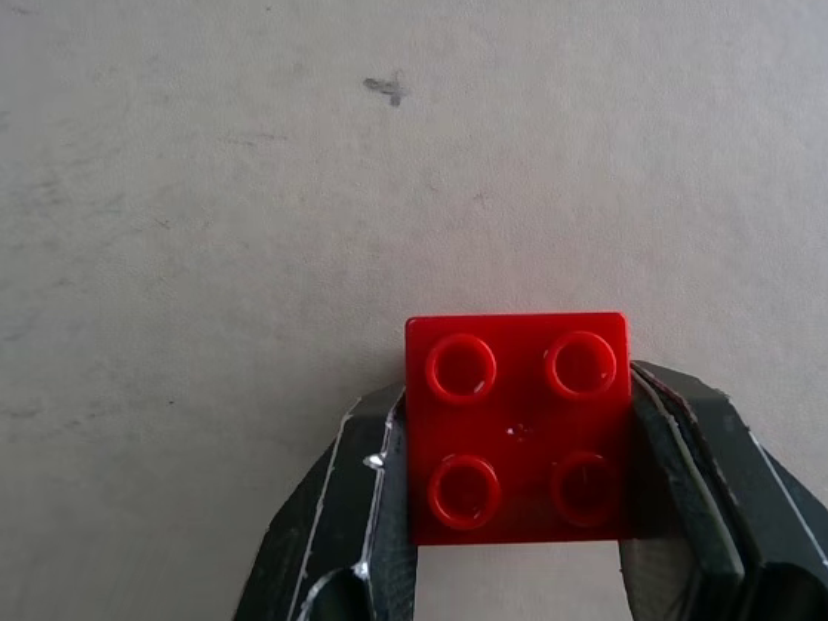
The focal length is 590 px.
distance camera to the red cube: 7.9 cm
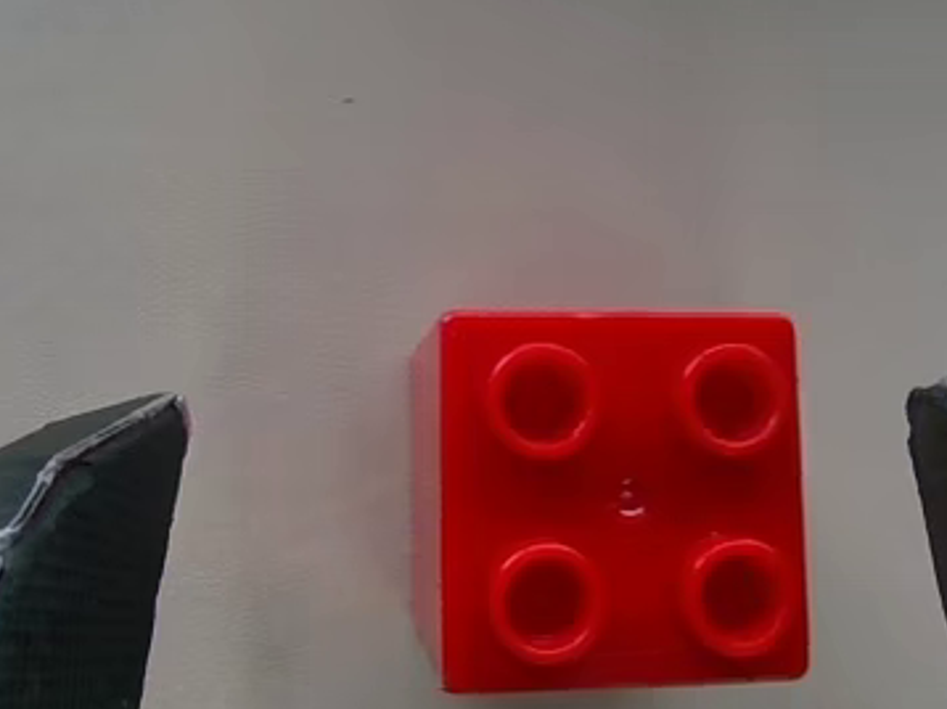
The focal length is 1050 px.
distance camera to the red cube: 9.9 cm
